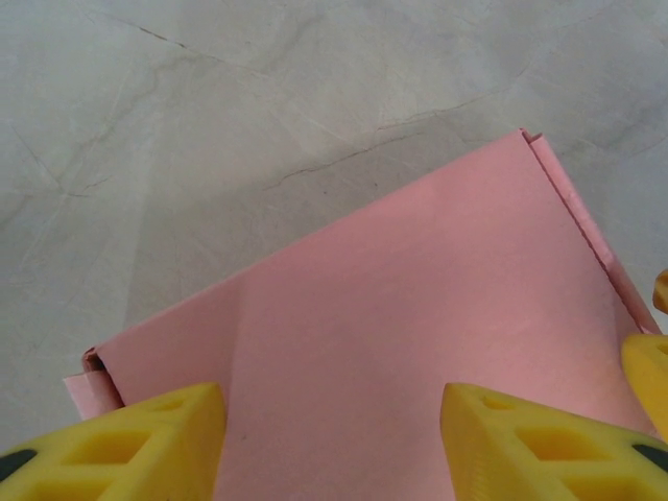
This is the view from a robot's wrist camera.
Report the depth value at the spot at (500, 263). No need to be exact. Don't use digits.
twelve centimetres
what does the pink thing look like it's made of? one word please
cardboard
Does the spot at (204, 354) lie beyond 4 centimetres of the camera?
yes
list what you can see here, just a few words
pink box, yellow gripper fingers, grey marbled surface
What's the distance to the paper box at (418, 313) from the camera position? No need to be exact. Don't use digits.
eleven centimetres
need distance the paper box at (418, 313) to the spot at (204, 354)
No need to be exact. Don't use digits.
six centimetres
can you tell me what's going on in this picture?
a pink box with folded edges sits at an angle on a grey, marble-look surface with thin cracks or veins. yellow gripper fingers reach in from the bottom, and there's more yellow at the right edge.
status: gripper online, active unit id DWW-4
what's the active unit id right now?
the active unit id is DWW-4.
